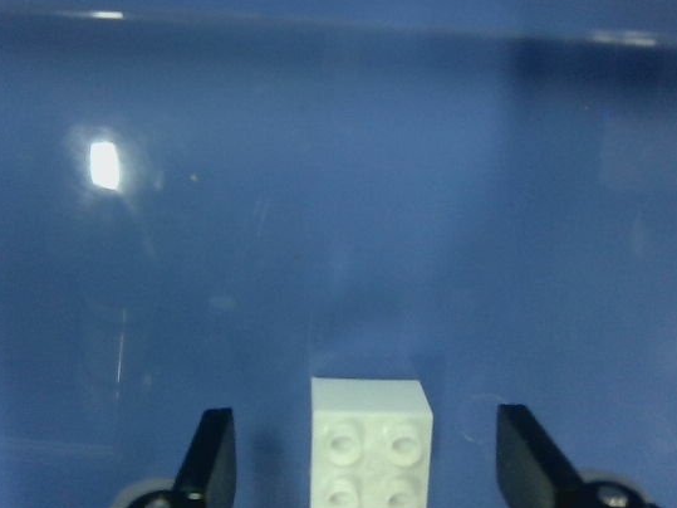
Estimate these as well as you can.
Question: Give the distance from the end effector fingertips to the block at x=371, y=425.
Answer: 0.7cm.

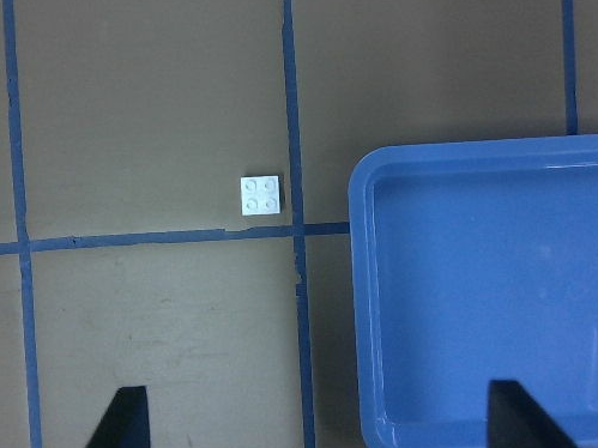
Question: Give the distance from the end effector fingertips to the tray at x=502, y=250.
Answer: 37.3cm.

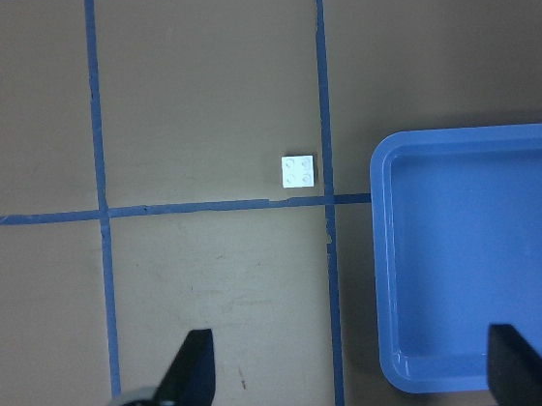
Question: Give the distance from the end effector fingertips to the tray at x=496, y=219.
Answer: 36.6cm.

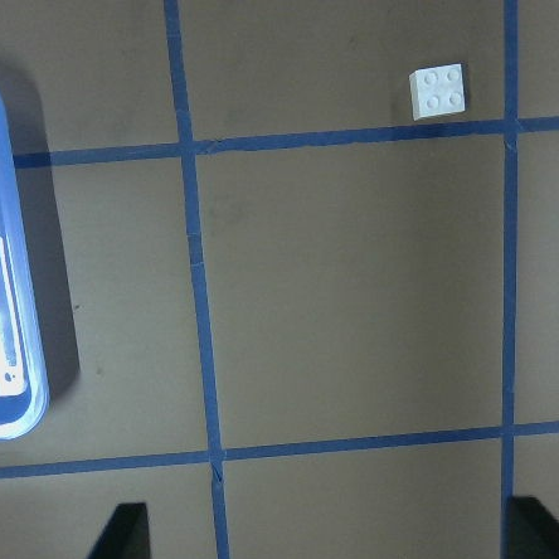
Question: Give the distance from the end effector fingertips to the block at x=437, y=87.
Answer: 33.4cm.

